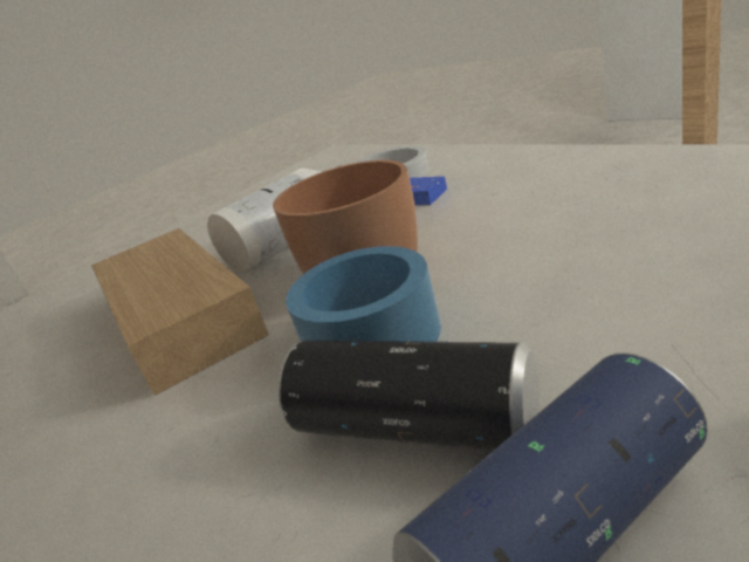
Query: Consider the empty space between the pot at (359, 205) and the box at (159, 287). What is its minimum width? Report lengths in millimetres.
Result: 50
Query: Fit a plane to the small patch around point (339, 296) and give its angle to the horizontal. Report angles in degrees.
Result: 90
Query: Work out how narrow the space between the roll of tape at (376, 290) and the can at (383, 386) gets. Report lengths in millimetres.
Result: 7
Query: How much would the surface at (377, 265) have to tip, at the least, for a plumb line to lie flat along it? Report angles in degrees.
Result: 0
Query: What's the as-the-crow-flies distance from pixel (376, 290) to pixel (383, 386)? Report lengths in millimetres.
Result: 157
